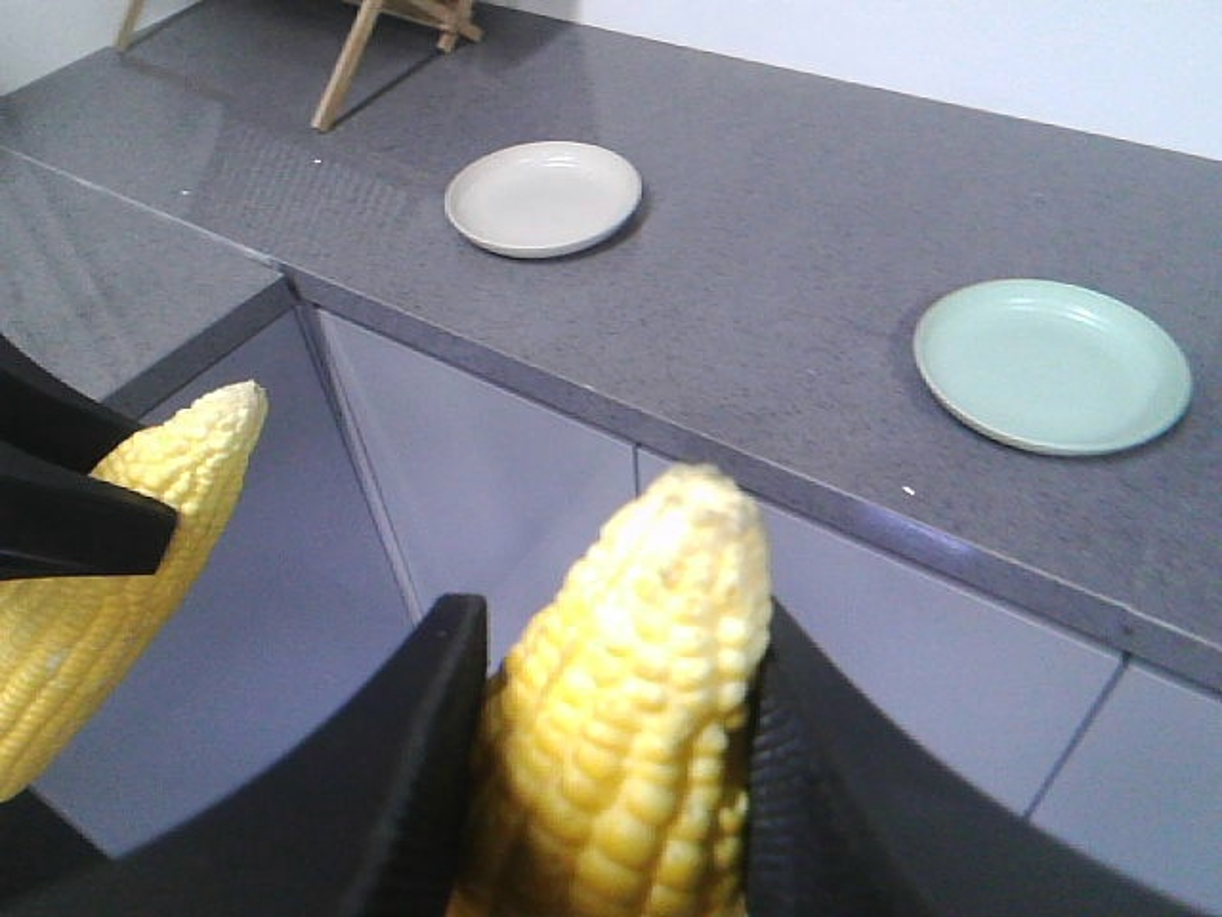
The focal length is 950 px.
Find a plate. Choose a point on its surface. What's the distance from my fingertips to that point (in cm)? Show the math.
Where the fingertips would meet: at (611, 663), depth ≈ 12.0 cm
Plate: at (548, 199), depth ≈ 96.2 cm
Ahead = object depth − fingertip depth = 96.2 − 12.0 = 84.2 cm
Right of the fingertips ≈ -6.3 cm
Down from the fingertips ≈ -26.1 cm
Total distance = √(ahead² + right² + down²) = √(84.2² + (-6.3)² + (-26.1)²) = 88.4 cm
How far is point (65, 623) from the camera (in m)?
0.275
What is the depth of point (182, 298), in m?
0.896
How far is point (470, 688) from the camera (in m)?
0.109
